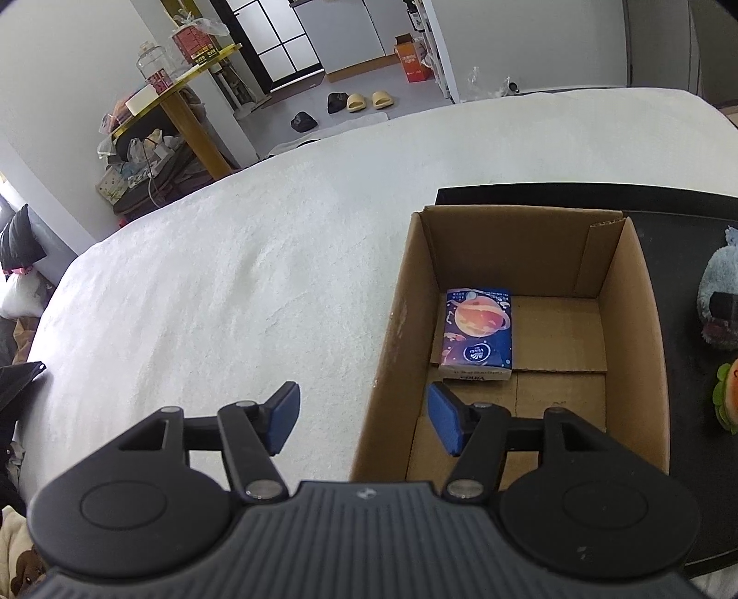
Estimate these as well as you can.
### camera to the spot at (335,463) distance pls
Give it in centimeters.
Approximately 24.8 centimeters.

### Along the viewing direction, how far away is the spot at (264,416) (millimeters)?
Depth: 101 millimeters.

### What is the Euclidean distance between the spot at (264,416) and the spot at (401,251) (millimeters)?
About 278 millimeters apart.

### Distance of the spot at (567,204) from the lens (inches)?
Approximately 11.4 inches.

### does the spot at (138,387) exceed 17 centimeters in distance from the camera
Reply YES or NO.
YES.

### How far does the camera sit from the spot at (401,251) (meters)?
Roughly 0.354 meters from the viewpoint.

